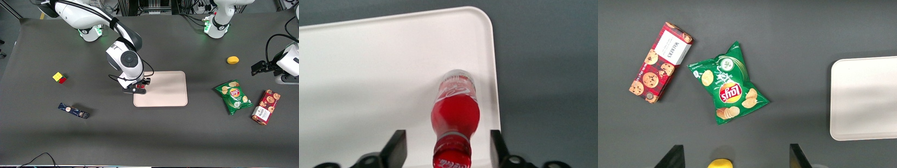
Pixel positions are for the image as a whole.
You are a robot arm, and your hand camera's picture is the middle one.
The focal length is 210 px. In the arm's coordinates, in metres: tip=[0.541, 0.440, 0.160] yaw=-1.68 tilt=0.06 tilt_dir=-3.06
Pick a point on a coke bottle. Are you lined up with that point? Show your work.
Coke bottle: pixel (456, 119)
Spot straight below the gripper: (447, 115)
Gap right in the image ≈ 0.007 m
Gap up in the image ≈ -0.003 m
Image right, in the arm's axes = (cos(yaw), sin(yaw)) = (cos(-1.68), sin(-1.68)) = (-0.109, -0.994)
Image up, in the arm's axes = (-sin(yaw), cos(yaw)) = (0.994, -0.109)
Move = gap right × image right + gap up × image up = 0.007 × (-0.109, -0.994) + (-0.003) × (0.994, -0.109) = (-0.004, -0.007) m
New position = tip + move = (0.541, 0.440) + (-0.004, -0.007) = (0.537, 0.433) m
Distance to move = √((-0.004)² + (-0.007)²) = 0.008 m
Lined up (within 0.02 m)? 0.008 < 0.02, so yes
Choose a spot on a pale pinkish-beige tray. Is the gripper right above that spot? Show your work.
Pale pinkish-beige tray: pixel (364, 72)
Spot straight below the gripper: (447, 115)
Gap right in the image ≈ -0.133 m
Gap up in the image ≈ 0.016 m
Image right, in the arm's axes = (cos(yaw), sin(yaw)) = (cos(-1.68), sin(-1.68)) = (-0.109, -0.994)
Image up, in the arm's axes = (-sin(yaw), cos(yaw)) = (0.994, -0.109)
Move = gap right × image right + gap up × image up = -0.133 × (-0.109, -0.994) + 0.016 × (0.994, -0.109) = (0.030, 0.130) m
New position = tip + move = (0.541, 0.440) + (0.030, 0.130) = (0.571, 0.570) m
Distance to move = √(0.030² + 0.130²) = 0.133 m
Lined up (within 0.02 m)? 0.133 ≥ 0.02, so no
